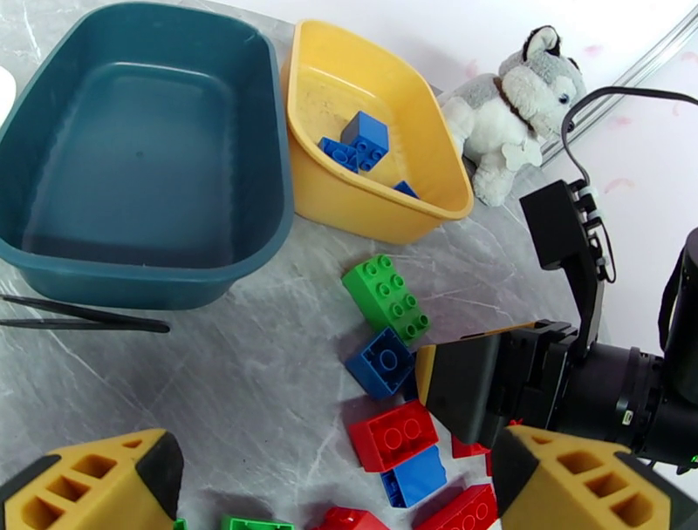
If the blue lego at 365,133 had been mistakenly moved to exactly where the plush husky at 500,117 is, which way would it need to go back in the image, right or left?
left
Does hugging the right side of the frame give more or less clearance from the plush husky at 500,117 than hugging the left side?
less
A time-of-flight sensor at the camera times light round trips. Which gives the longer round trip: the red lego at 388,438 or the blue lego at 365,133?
the blue lego
